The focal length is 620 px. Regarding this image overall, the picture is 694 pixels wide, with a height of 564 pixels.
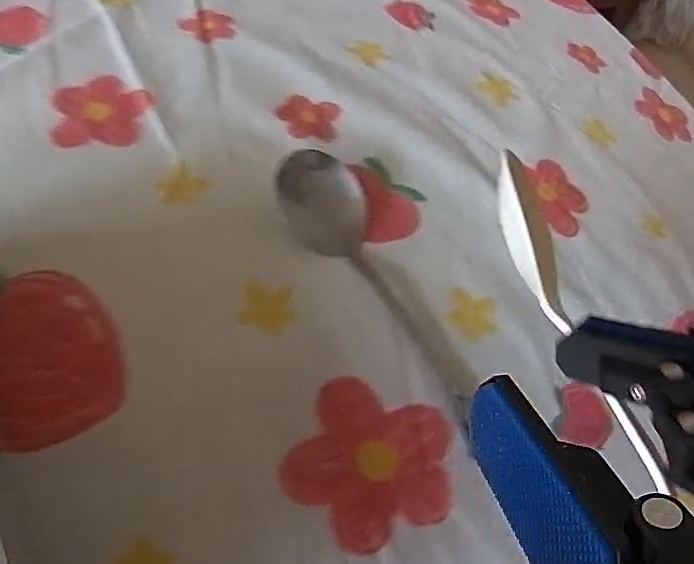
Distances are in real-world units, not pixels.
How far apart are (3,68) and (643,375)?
0.337 metres

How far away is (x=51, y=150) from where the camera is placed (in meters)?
0.265

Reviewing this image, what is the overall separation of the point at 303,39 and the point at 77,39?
13.6cm

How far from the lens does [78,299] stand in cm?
23.0

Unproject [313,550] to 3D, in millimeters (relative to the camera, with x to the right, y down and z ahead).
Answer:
(-9, 95, 204)

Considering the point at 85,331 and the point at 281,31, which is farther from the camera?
the point at 281,31

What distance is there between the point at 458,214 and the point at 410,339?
77mm

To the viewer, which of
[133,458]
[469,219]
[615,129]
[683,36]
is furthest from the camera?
[683,36]

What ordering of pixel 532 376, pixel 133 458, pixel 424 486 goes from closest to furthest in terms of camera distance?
pixel 133 458
pixel 424 486
pixel 532 376

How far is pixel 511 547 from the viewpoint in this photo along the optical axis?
220 mm

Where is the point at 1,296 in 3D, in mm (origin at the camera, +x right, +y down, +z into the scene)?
(-138, 8, 221)

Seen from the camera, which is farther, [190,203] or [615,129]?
[615,129]

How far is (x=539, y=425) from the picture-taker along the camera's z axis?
0.337ft

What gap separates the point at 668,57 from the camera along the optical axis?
4.979 feet

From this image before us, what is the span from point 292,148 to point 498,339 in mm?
136

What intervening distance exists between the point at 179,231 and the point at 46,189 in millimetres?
66

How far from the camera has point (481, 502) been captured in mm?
228

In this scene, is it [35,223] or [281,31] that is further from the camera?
[281,31]

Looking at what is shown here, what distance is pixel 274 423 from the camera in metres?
0.225

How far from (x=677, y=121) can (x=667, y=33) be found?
4.588 ft

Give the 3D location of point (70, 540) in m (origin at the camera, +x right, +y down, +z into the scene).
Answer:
(-0.090, 0.092, 0.183)

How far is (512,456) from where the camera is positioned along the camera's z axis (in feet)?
0.344

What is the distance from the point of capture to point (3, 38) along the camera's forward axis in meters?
0.298
